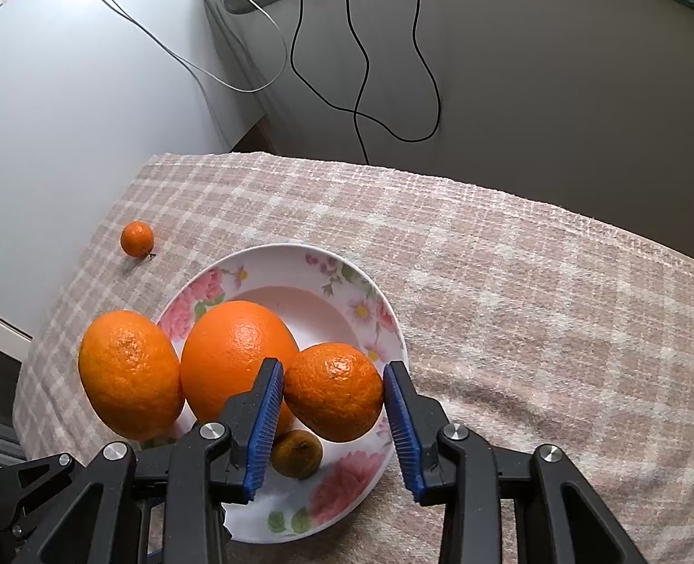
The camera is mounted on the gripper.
point (x=283, y=77) depth value = 51.1 cm
camera range to point (x=454, y=548) = 4.3 cm
more distant: point (x=197, y=271) or point (x=465, y=60) = point (x=465, y=60)
